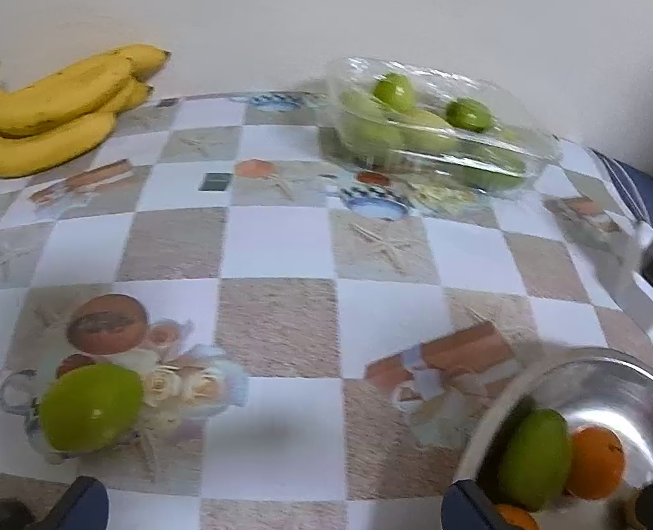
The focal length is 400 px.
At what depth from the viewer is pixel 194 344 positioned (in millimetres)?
197

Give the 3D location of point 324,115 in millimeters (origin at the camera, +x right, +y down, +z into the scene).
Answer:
(1, -143, 366)

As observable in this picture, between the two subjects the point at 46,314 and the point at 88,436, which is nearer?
the point at 88,436

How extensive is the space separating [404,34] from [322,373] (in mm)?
347

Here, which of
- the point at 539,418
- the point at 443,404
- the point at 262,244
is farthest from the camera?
the point at 262,244

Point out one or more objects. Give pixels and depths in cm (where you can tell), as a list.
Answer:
- small dark fruit [6, 519]: 10.6 cm
- bowl [652, 379]
- loose green fruit [91, 408]: 13.9 cm

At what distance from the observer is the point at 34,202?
265 millimetres

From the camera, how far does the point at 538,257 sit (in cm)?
27.3

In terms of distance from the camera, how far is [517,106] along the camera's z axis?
1.111 feet

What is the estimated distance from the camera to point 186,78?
37.3 cm

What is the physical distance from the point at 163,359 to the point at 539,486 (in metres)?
0.194

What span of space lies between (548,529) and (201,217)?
0.903 feet

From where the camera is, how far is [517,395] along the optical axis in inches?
6.43

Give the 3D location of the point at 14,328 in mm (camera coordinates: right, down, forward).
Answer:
(-190, 28, 190)

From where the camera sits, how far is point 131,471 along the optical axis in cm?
15.0

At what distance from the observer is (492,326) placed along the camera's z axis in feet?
0.740

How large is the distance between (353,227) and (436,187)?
0.090 m

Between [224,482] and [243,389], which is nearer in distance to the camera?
[224,482]
